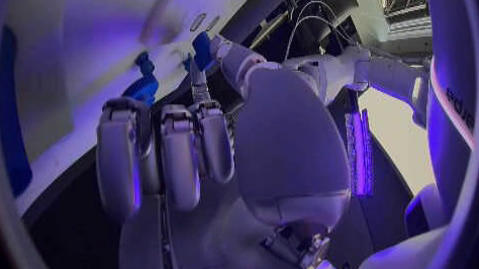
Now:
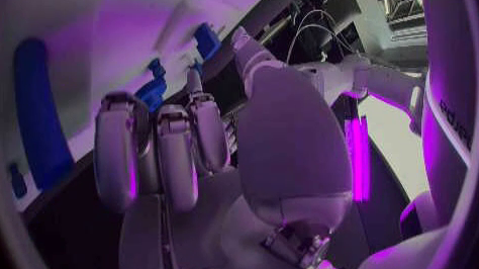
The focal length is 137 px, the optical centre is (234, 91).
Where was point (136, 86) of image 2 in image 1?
[125, 84]
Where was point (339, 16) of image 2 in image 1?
[337, 9]
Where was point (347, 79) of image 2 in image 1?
[348, 71]
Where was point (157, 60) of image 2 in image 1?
[145, 54]
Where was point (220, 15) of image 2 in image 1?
[214, 4]
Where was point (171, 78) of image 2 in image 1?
[162, 75]
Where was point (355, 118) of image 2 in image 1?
[356, 112]
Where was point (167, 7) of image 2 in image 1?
out of view
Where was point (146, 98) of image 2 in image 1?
[136, 97]
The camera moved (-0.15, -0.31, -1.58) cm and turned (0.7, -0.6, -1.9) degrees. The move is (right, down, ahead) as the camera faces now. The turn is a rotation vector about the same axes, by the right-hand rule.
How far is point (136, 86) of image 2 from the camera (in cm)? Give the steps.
Same point in image 1: (125, 84)
Lens distortion: too large to triangulate
Estimated depth ≈ 13.6 cm
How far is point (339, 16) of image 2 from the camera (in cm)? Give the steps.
Same point in image 1: (337, 9)
Lens distortion: too large to triangulate
Estimated depth ≈ 101.5 cm
